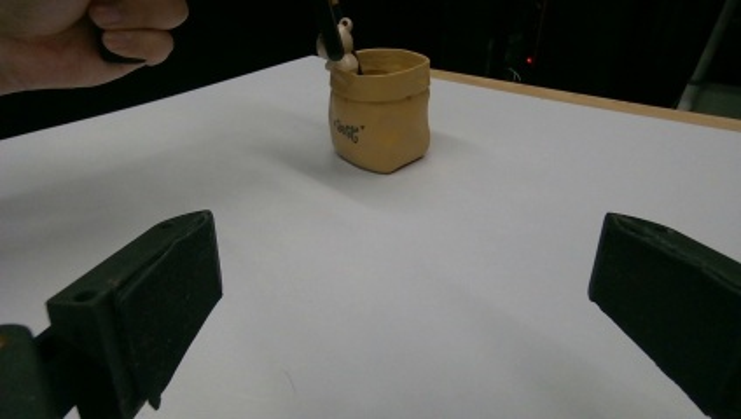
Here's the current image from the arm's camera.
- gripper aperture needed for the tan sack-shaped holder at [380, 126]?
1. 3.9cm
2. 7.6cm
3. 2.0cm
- 2
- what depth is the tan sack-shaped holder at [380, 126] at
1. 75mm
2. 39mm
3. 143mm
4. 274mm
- 4
